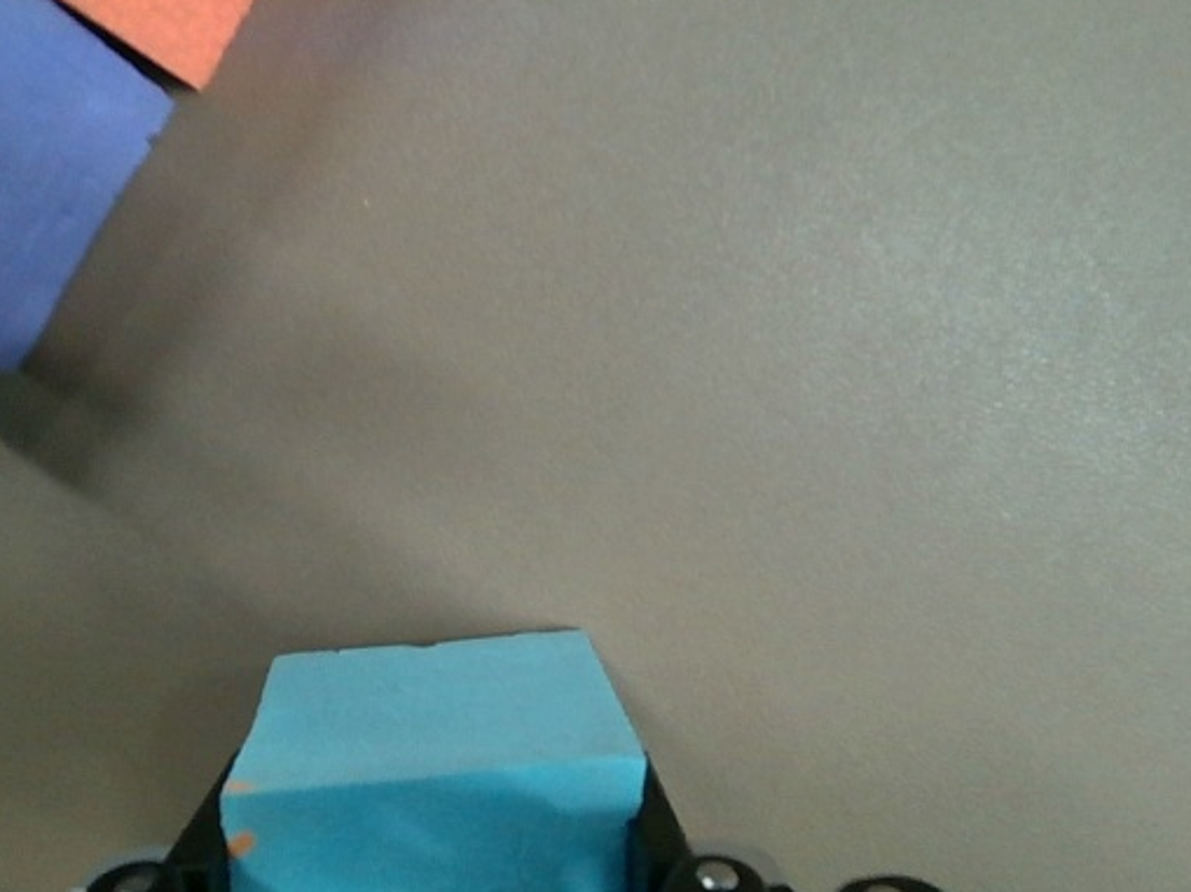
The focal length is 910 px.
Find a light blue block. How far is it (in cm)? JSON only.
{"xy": [434, 801], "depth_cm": 12.4}
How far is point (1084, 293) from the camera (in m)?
0.164
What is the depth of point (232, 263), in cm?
17.2
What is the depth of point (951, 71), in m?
0.161
